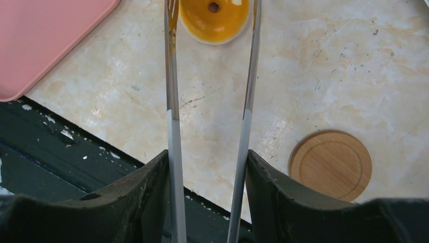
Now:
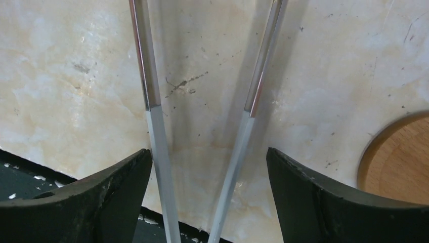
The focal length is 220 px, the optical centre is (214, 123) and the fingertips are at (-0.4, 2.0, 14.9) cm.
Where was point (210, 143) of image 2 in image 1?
[202, 137]
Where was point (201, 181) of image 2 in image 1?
[195, 160]
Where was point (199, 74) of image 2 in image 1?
[199, 97]
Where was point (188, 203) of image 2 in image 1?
[186, 172]
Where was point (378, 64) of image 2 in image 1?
[300, 100]
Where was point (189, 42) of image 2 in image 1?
[196, 79]
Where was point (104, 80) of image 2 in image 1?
[147, 95]
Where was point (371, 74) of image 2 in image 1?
[297, 106]
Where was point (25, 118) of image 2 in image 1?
[100, 112]
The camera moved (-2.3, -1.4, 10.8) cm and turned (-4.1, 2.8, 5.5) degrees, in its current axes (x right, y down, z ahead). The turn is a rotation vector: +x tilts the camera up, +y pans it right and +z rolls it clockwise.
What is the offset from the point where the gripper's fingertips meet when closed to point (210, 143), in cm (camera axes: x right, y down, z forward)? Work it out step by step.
Same point in image 1: (202, 137)
Lens distortion: small
Corrected for the turn = (202, 137) rotated by (4.1, -2.8, -5.5) degrees = (192, 123)
Shift in y = 123 - 143 = -20 px
Pixels from centre = 123 - 123 = 0 px
Depth = (focal length × move down - pixels from centre × move ahead) / shift = (220 × (-1.4) - 0 × 10.8) / (-20) = (-308 - 0) / (-20) = -308 / (-20) = 15.4 cm
Right of the camera = (x - centre x) × depth / focal length = (210 - 214) × 15.4 / 220 = -0.3 cm
Down from the camera = (y - centre y) × depth / focal length = (143 - 123) × 15.4 / 220 = 1.4 cm
From the fingertips = (right, down, depth) - fingertips = (-0.3, 1.4, 15.4) - (-0.4, 2.0, 14.9) = (0.1, -0.6, 0.5) cm
Between the fingers? maybe
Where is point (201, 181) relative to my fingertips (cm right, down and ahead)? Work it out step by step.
Same point in image 1: (195, 160)
Lens distortion: small
Corrected for the turn = (195, 160) rotated by (4.1, -2.8, -5.5) degrees = (187, 146)
Shift in y = 146 - 181 = -35 px
Pixels from centre = 146 - 123 = 23 px
Depth = (focal length × move down - pixels from centre × move ahead) / shift = (220 × (-1.4) - 23 × 10.8) / (-35) = (-308 - 248.4) / (-35) = -556.4 / (-35) = 15.9 cm
Right of the camera = (x - centre x) × depth / focal length = (201 - 214) × 15.9 / 220 = -0.9 cm
Down from the camera = (y - centre y) × depth / focal length = (181 - 123) × 15.9 / 220 = 4.2 cm
From the fingertips = (right, down, depth) - fingertips = (-0.9, 4.2, 15.9) - (-0.4, 2.0, 14.9) = (-0.5, 2.2, 1.0) cm
Between the fingers? no
